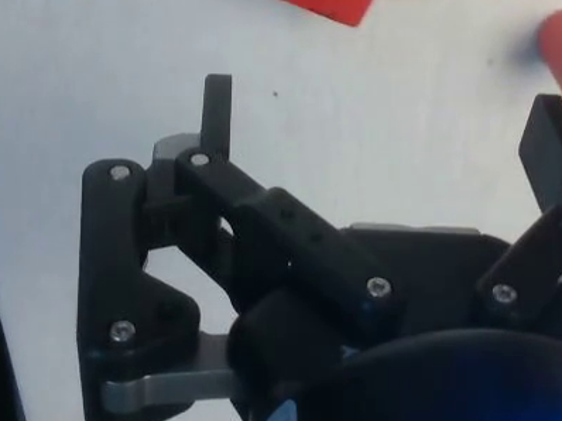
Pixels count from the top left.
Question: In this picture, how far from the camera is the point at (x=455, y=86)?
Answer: 45.9 centimetres

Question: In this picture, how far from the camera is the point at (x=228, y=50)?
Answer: 44.3 centimetres

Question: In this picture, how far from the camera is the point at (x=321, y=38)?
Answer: 44.0 centimetres

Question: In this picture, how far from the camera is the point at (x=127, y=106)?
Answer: 46.5 centimetres

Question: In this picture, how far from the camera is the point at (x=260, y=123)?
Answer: 47.3 centimetres

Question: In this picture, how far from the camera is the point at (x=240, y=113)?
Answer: 46.9 centimetres

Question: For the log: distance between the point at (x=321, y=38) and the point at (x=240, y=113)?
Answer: 6.2 centimetres

